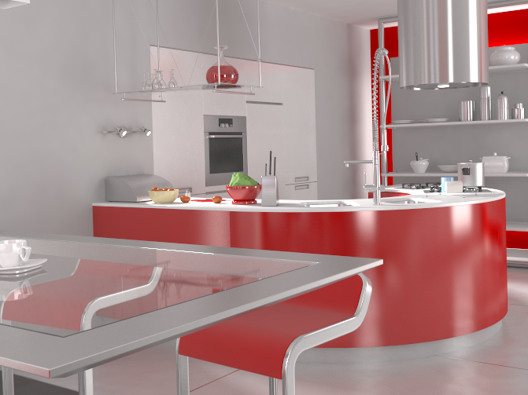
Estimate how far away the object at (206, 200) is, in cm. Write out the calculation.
Opposite edges: (190, 199), (226, 201)
True span ~ 24.2 cm
Span in the image = sqrt((226 - 190)**2 + (201 - 199)**2) = 36 px
Focal length ~ 700 px
Depth = focal length * true span / span in the image = 700 * 24.2 / 36 = 470.6 cm
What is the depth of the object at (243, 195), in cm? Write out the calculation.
Opposite edges: (226, 190), (261, 189)
True span ~ 21.9 cm
Span in the image = sqrt((261 - 226)**2 + (190 - 189)**2) = 35 px
Depth = focal length * true span / span in the image = 700 * 21.9 / 35 = 438.0 cm
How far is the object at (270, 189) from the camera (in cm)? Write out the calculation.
Opposite edges: (269, 175), (269, 206)
True span ~ 18.3 cm
Span in the image = 206 - 175 = 31 px
Depth = focal length * true span / span in the image = 700 * 18.3 / 31 = 413.2 cm
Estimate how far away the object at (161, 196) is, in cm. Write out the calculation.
Opposite edges: (148, 193), (178, 192)
True span ~ 20.3 cm
Span in the image = sqrt((178 - 148)**2 + (193 - 192)**2) = 30 px
Depth = focal length * true span / span in the image = 700 * 20.3 / 30 = 473.7 cm
